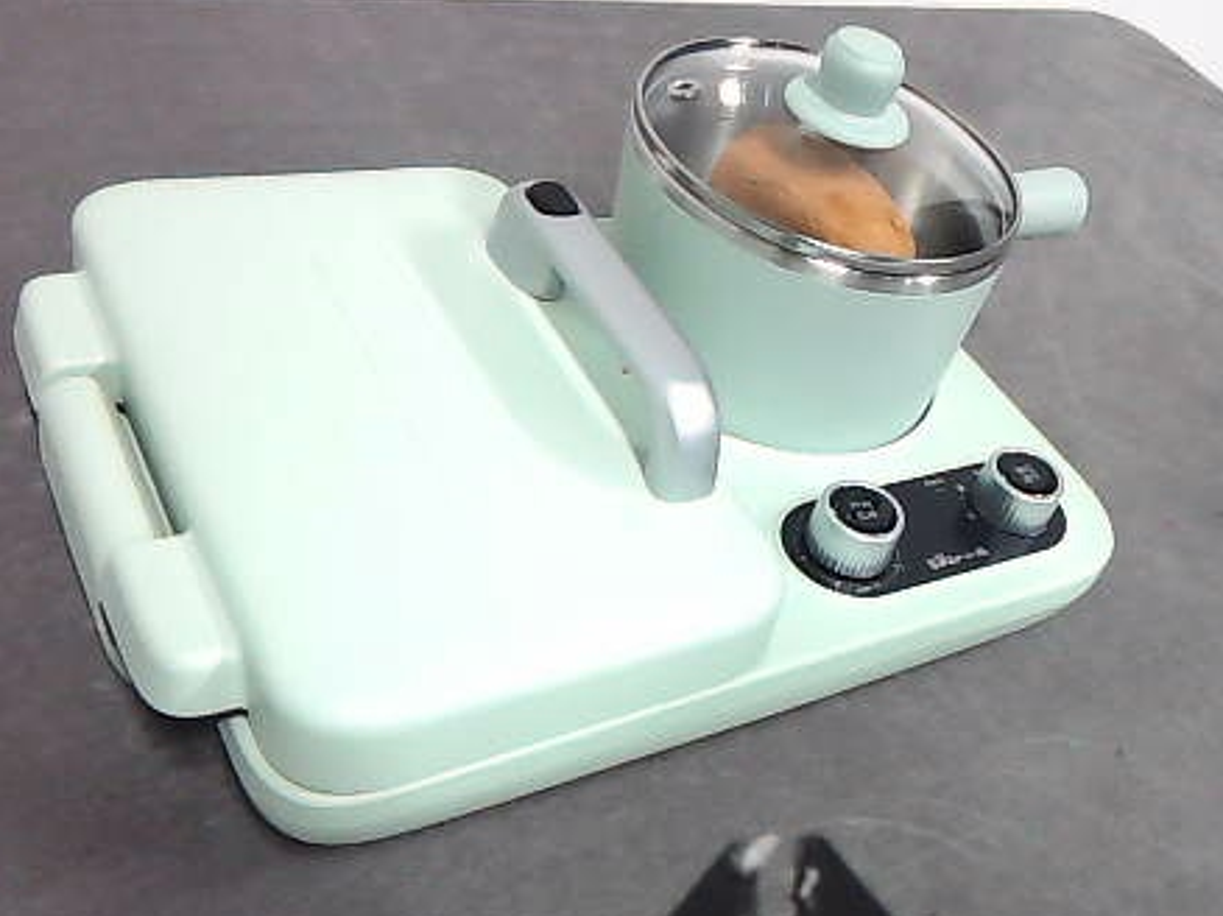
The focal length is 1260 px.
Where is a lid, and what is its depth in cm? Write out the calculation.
Location: (816, 157)
Edge pixels: (637, 88), (1016, 205)
Apparent size = √((1016 − 637)² + (205 − 88)²) = 397 px
Physical size ≈ 15.1 cm
Depth = focal length × physical size ÷ apparent size = 1260 × 15.1 ÷ 397 = 47.9 cm
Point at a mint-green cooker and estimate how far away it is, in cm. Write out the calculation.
Location: (827, 344)
Edge pixels: (637, 83), (956, 346)
Apparent size = √((956 − 637)² + (346 − 83)²) = 413 px
Physical size ≈ 15.6 cm
Depth = focal length × physical size ÷ apparent size = 1260 × 15.6 ÷ 413 = 47.6 cm
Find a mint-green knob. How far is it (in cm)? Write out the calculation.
Location: (847, 101)
Edge pixels: (847, 26), (847, 143)
Apparent size = 143 − 26 = 117 px
Physical size ≈ 4.4 cm
Depth = focal length × physical size ÷ apparent size = 1260 × 4.4 ÷ 117 = 47.4 cm
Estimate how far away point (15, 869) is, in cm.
36.6
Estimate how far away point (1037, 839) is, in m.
0.479
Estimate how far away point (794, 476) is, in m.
0.491
